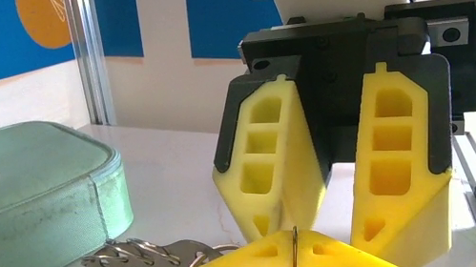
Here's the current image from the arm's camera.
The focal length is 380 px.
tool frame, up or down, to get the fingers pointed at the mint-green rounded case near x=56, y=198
Down
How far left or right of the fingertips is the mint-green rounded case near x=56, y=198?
Left by 22.9 centimetres
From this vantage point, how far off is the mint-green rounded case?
Around 36.0 centimetres
